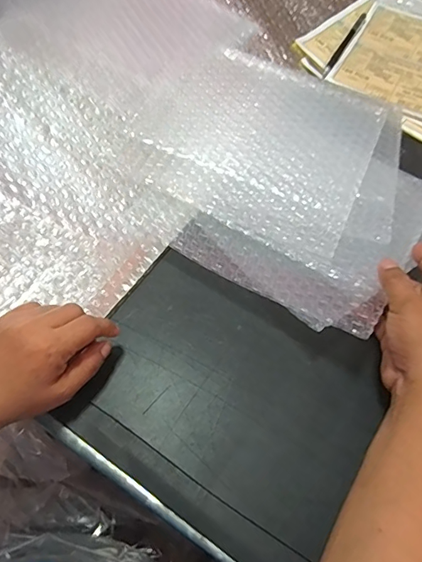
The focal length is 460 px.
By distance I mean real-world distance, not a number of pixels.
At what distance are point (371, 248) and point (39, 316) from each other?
29.9 centimetres

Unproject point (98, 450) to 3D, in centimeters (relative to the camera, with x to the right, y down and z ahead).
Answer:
(-9.0, 13.5, 36.2)

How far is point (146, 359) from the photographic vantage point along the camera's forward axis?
40.1 cm

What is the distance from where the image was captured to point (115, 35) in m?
0.513

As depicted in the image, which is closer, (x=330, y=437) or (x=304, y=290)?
(x=330, y=437)

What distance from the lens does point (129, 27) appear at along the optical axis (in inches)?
20.49

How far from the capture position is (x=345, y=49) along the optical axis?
63.6 centimetres

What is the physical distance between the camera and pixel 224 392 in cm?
38.7

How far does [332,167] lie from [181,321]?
0.224 meters

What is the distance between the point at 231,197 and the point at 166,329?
14.5 cm

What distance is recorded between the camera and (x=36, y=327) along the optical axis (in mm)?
339

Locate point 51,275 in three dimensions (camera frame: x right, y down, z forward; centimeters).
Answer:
(-14.4, -0.5, 40.8)

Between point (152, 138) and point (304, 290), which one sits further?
point (152, 138)

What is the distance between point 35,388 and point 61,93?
313mm

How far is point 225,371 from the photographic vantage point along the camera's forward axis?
15.65 inches

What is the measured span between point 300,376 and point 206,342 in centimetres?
8.7

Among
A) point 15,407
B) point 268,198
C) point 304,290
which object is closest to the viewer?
point 15,407

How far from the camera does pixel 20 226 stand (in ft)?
1.343

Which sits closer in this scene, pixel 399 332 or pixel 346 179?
pixel 399 332

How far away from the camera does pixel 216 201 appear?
1.463 ft

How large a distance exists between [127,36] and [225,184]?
0.221 metres

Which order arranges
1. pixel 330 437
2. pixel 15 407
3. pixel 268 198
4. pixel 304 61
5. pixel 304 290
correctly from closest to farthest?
pixel 15 407
pixel 330 437
pixel 304 290
pixel 268 198
pixel 304 61

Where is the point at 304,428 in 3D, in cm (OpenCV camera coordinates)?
(7.7, 12.1, 37.6)
